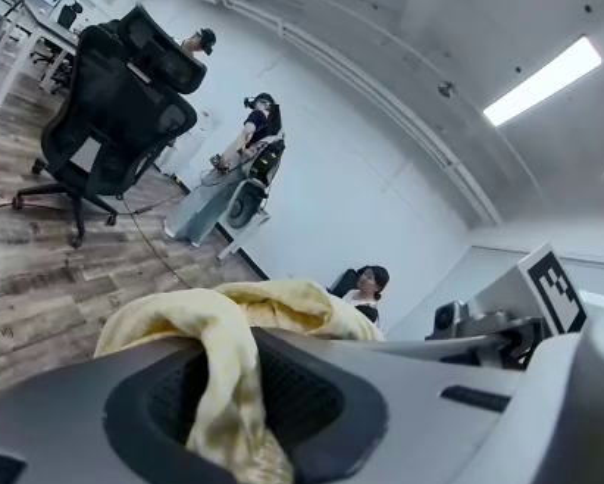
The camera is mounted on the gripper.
How far is point <312, 65> from where the picture was taken (m)? Return JSON. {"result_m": 2.76}
depth of point <153, 174>
[m] Return JSON. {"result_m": 2.29}
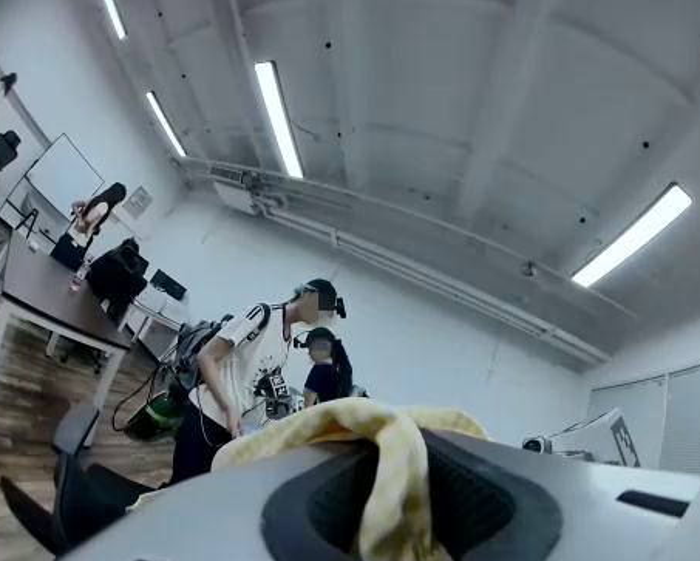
How far is point <410, 393> from where the picture was taken (m)? Return JSON. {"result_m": 2.32}
depth of point <329, 139>
[m] Return JSON. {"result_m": 2.83}
